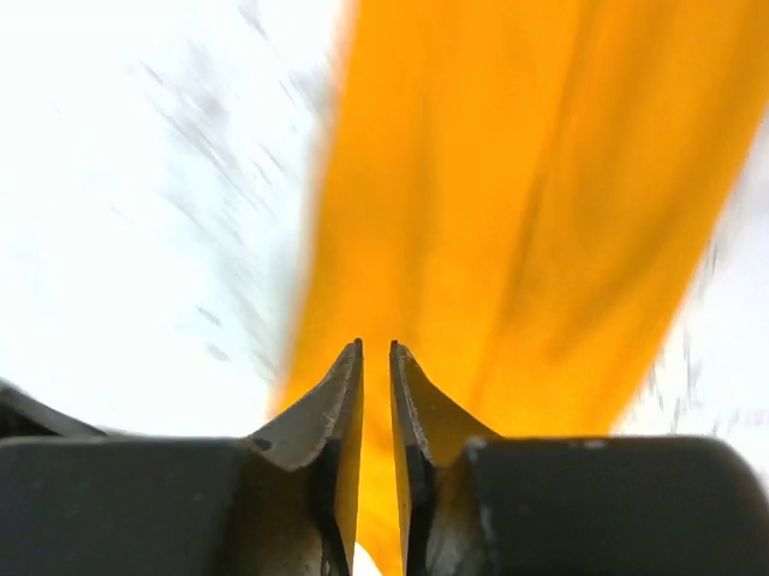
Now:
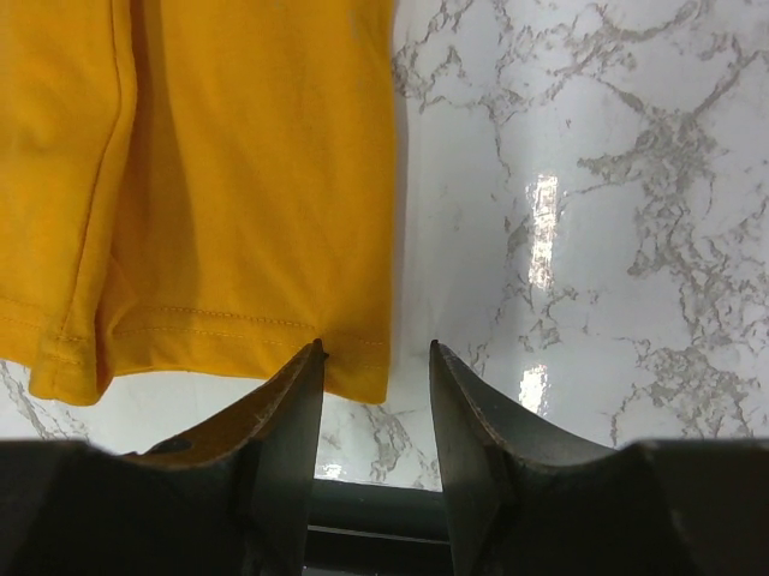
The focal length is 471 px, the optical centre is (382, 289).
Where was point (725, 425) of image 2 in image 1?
out of view
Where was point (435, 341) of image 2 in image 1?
on the gripper
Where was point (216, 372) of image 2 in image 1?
out of view
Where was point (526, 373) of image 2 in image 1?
out of view
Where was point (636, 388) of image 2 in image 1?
out of view
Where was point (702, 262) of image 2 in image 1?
out of view
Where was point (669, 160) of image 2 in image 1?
out of view
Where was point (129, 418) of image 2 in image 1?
out of view
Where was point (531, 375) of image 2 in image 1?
out of view
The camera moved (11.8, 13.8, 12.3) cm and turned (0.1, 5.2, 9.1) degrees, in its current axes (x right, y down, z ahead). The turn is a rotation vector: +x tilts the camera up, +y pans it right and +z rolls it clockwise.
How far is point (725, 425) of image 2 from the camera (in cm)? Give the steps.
Match in image 1: out of view, so can't triangulate
Depth by eye ≈ 14.2 cm
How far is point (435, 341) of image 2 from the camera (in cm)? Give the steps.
Match in image 1: it moves with the camera, so can't triangulate
Depth by eye ≈ 14.8 cm
